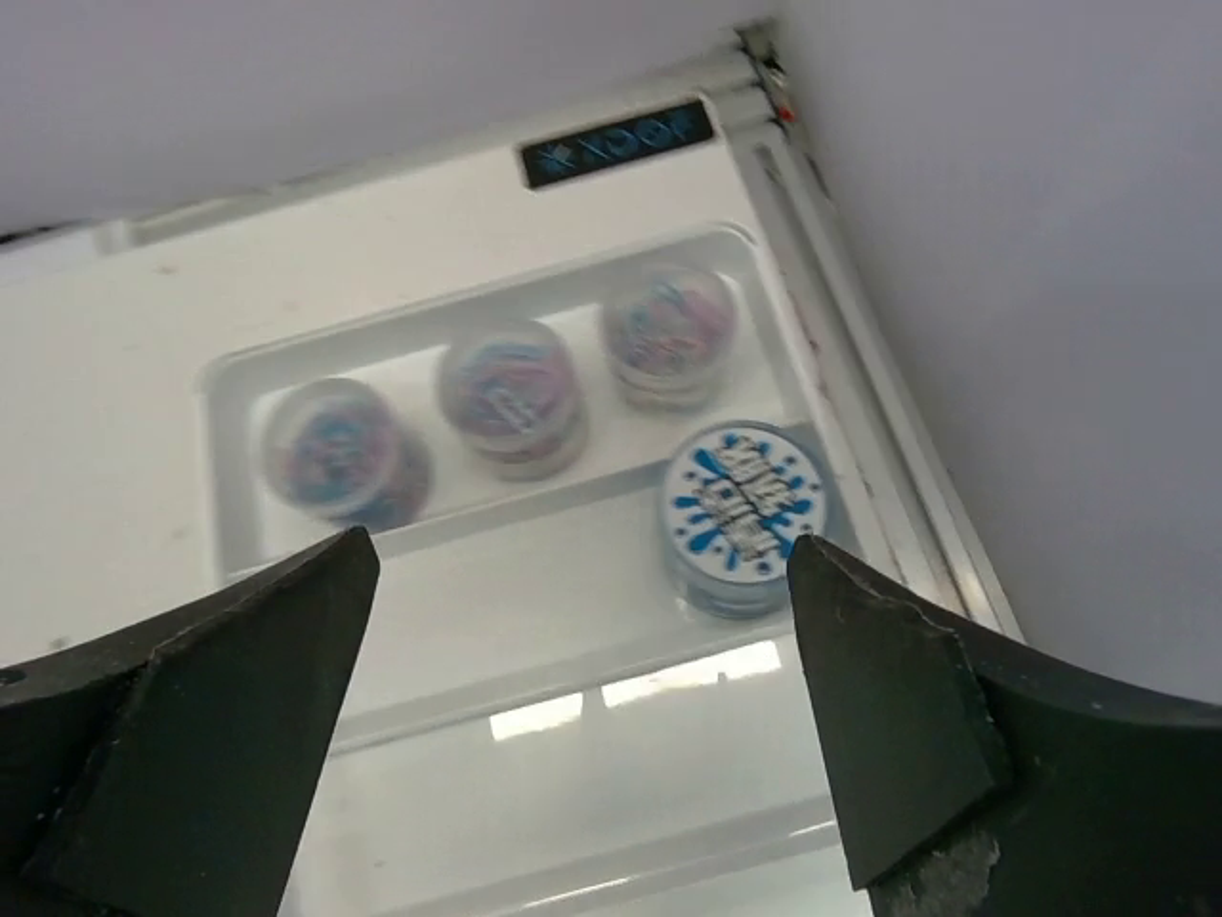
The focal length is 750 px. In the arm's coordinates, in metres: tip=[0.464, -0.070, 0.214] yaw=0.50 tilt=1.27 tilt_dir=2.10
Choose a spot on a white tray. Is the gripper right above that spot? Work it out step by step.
White tray: pixel (220, 476)
Where the gripper would land: (643, 669)
Offset right in the image ≈ -0.190 m
Offset up in the image ≈ 0.081 m
Image right, in the arm's axes = (cos(yaw), sin(yaw)) = (cos(0.50), sin(0.50)) = (0.878, 0.479)
Image up, in the arm's axes = (-sin(yaw), cos(yaw)) = (-0.479, 0.878)
Move = offset right × image right + offset up × image up = -0.190 × (0.878, 0.479) + 0.081 × (-0.479, 0.878) = (-0.206, -0.020) m
Target = tip + move = (0.464, -0.070) + (-0.206, -0.020) = (0.258, -0.090) m
Length of the move = √((-0.206)² + (-0.020)²) = 0.207 m
Lined up (within 0.02 m)? 0.207 ≥ 0.02, so no
